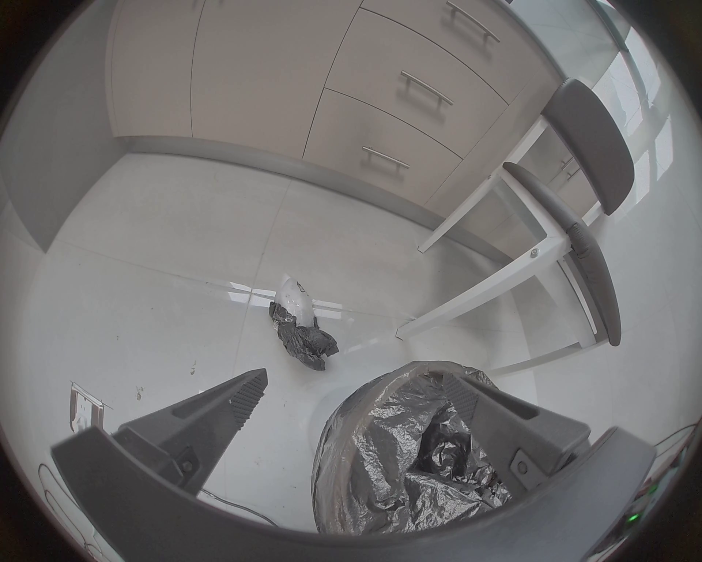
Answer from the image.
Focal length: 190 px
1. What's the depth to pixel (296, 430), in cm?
29.7
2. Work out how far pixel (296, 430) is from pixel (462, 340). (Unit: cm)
56.5
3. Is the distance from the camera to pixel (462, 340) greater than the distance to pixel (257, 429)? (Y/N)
Y
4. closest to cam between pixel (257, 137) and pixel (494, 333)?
pixel (257, 137)
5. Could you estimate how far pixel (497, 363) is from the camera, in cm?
60.3
